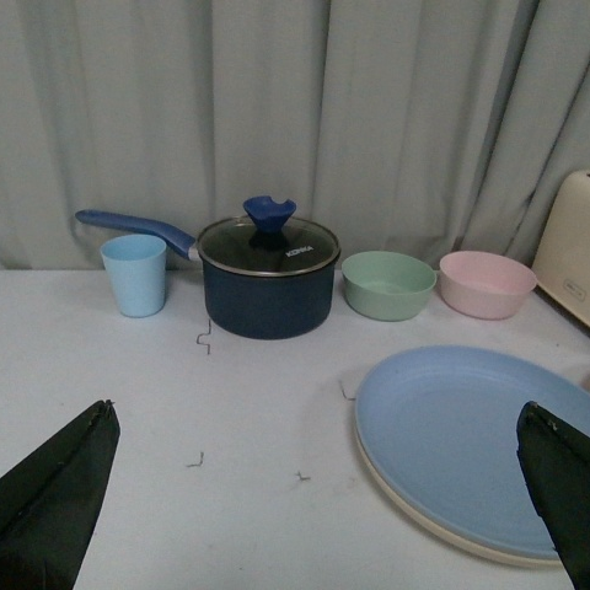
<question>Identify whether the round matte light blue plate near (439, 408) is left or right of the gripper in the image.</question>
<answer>right</answer>
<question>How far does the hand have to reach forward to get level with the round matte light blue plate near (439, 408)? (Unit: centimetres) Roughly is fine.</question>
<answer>27</answer>
